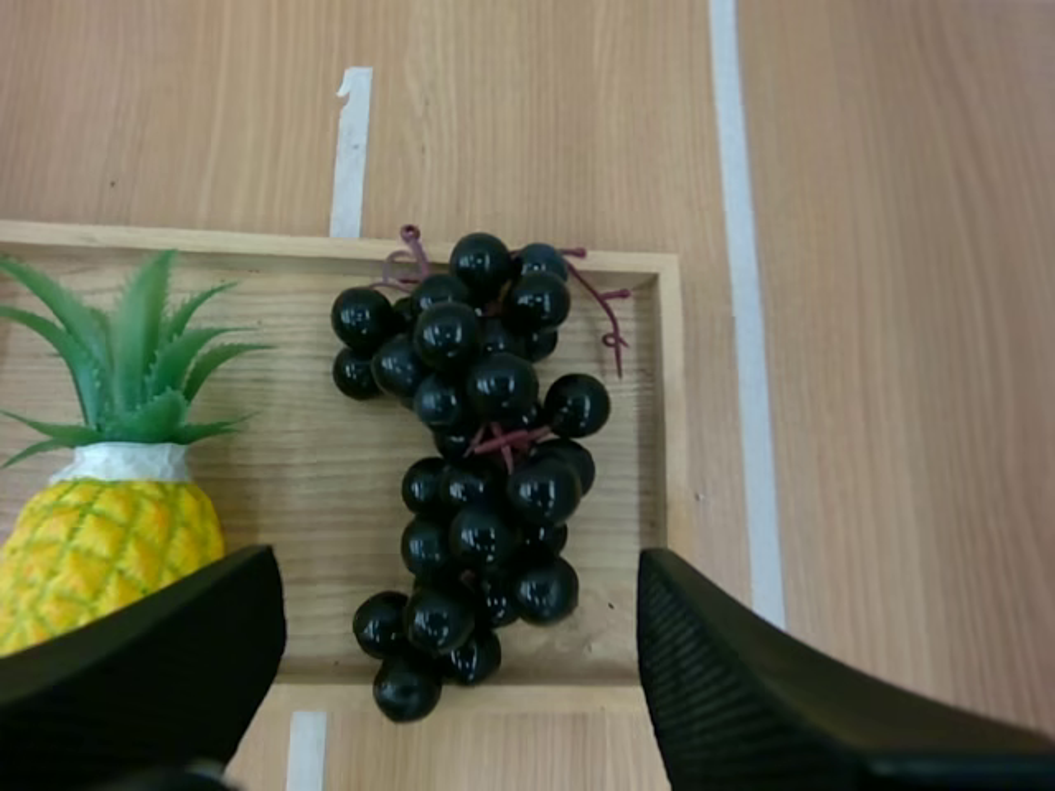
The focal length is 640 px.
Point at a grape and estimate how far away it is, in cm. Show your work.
Pixel: (577, 407)
Edge pixels: (544, 406), (610, 406)
Apparent size = 610 - 544 = 66 px
Real size ≈ 2.1 cm
Depth = focal length · real size / apparent size = 640 · 2.1 / 66 = 20.4 cm
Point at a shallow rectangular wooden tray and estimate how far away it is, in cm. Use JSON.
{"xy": [305, 485], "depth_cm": 22.6}
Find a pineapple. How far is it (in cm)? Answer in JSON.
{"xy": [122, 526], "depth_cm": 17.0}
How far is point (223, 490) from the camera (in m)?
0.22
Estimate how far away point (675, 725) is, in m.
0.09
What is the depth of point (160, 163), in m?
0.26
